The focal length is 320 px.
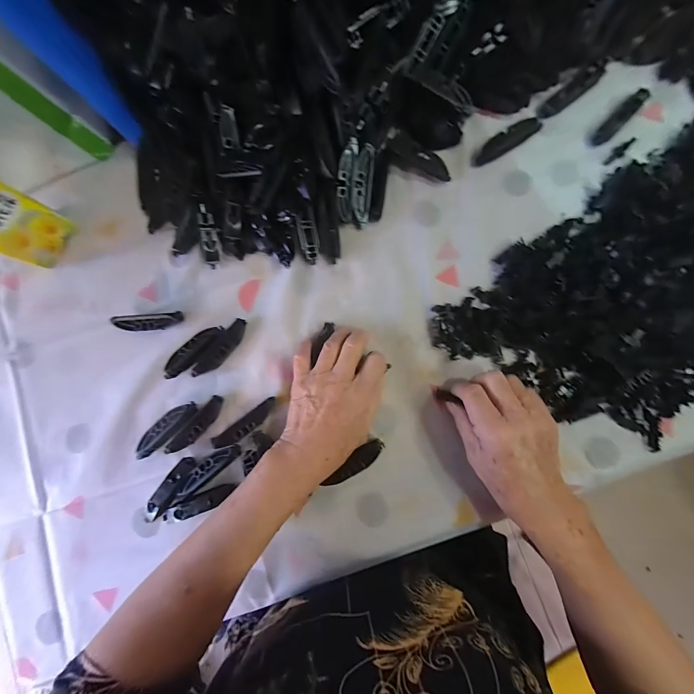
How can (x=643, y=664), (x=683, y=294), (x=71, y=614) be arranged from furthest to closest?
1. (x=71, y=614)
2. (x=683, y=294)
3. (x=643, y=664)

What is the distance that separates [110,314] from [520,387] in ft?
1.48

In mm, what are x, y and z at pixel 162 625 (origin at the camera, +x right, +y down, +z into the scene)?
(-134, 203, 232)

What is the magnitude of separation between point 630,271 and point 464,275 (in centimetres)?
15.3

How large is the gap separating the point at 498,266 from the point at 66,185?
512 millimetres

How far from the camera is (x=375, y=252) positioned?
1.182ft

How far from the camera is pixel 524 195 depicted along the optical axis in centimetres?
35.2

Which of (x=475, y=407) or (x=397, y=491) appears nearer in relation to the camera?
(x=475, y=407)

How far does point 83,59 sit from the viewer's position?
29.3 cm

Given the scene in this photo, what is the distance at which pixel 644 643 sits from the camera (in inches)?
9.73

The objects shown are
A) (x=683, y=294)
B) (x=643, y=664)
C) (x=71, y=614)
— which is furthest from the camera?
(x=71, y=614)

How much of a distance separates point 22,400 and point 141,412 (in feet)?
0.47

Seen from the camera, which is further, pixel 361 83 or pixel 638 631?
pixel 361 83

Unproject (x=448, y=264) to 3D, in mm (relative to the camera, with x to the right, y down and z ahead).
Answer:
(114, -93, 352)

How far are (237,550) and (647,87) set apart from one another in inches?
24.66

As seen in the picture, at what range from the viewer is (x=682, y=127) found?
337 millimetres

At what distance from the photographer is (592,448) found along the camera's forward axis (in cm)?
32.4

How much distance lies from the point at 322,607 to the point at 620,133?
1.897 ft

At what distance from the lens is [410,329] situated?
345mm

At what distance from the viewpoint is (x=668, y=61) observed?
0.35 m

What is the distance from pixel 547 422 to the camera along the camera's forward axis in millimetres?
274

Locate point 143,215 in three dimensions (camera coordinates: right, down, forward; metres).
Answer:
(-0.244, -0.157, 0.377)

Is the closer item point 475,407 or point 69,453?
point 475,407
